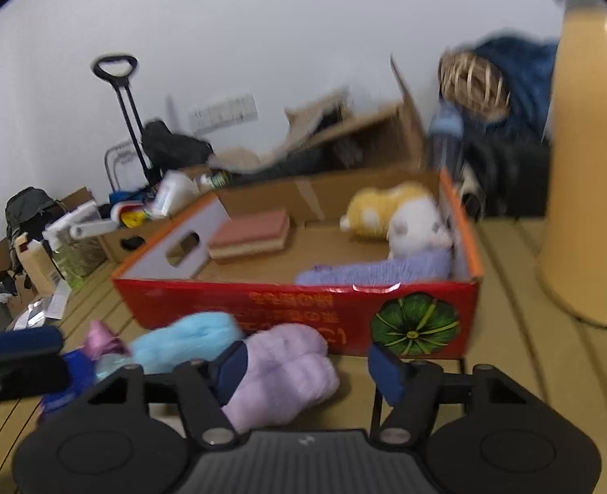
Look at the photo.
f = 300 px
<question>Looking at this photo, what's the depth of pixel (68,169)?
1) 203 centimeters 2) 67 centimeters 3) 117 centimeters</question>
<answer>3</answer>
<question>Looking at this photo, what's the depth of pixel (270,351)?
1) 18 centimeters 2) 33 centimeters 3) 60 centimeters 4) 109 centimeters</question>
<answer>1</answer>
<question>Looking at this photo, what's the depth of pixel (432,158)?
1) 80 centimeters 2) 28 centimeters 3) 17 centimeters 4) 48 centimeters</question>
<answer>4</answer>
<question>Looking at this photo, what's the depth of pixel (555,278)?
1) 20 centimeters 2) 12 centimeters</question>
<answer>1</answer>
<question>Looking at this photo, what's the depth of pixel (300,189)?
1) 150 centimeters 2) 78 centimeters 3) 40 centimeters</question>
<answer>3</answer>
<question>Looking at this photo, what's the depth of pixel (504,326)?
1) 36 centimeters 2) 66 centimeters 3) 19 centimeters 4) 122 centimeters</question>
<answer>3</answer>
